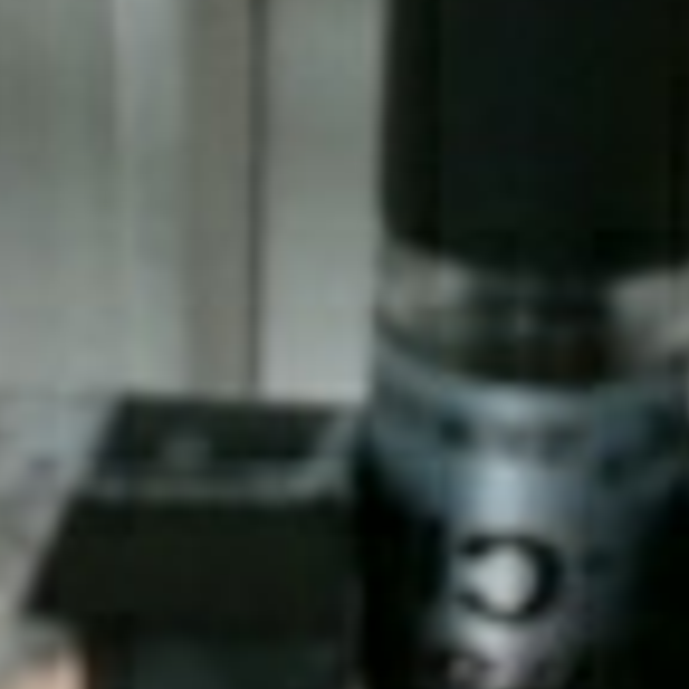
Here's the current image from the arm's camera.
1. Estimate the true distance between the spot at <301, 167> and the spot at <205, 100>.
0.6 in
2. Quick one: depth of the spot at <291, 52>?
4.8 in
3. What distance separates the spot at <224, 282> from the spot at <368, 167>?
0.6 in
4. How far does the spot at <320, 177> lie from the point of view of this shot?
4.9 in
5. Along the viewing direction, how far away is the spot at <224, 282>?
4.9 in
6. Please tell me the depth of the spot at <358, 311> as seen from the camera.
5.1 in
7. How far from the camera would you say the spot at <301, 167> is?
4.9 in
8. distance camera the spot at <205, 100>
4.4 in
